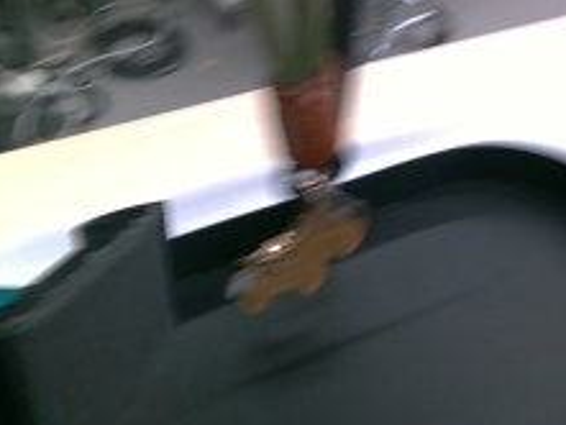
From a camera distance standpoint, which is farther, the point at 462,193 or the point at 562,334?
the point at 462,193

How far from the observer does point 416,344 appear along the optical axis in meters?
0.238

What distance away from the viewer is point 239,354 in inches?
9.39

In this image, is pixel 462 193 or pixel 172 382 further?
pixel 462 193

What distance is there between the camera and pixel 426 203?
0.927ft

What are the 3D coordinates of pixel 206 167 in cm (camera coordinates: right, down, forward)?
(-4.2, -2.5, 32.4)

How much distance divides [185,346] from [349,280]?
7.7 centimetres

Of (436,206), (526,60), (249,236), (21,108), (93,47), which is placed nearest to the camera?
(249,236)

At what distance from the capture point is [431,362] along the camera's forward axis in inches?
9.15

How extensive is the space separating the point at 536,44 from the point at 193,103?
1.059m

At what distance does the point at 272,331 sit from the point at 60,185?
0.150 m

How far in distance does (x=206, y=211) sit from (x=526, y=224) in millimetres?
168

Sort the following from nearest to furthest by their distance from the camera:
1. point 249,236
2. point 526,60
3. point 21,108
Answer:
point 249,236
point 526,60
point 21,108

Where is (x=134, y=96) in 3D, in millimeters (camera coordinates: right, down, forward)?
(-350, -280, 1397)

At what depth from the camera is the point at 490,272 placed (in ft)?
0.848

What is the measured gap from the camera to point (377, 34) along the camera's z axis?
1.316 m

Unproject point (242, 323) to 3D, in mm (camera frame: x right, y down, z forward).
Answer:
(-17, 48, 247)

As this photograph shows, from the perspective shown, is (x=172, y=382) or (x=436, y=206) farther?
(x=436, y=206)

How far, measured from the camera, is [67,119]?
129.9 centimetres

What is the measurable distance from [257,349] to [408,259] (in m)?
0.082

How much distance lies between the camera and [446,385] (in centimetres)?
22.6

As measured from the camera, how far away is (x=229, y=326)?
9.69 inches

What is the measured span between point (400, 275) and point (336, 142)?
88mm
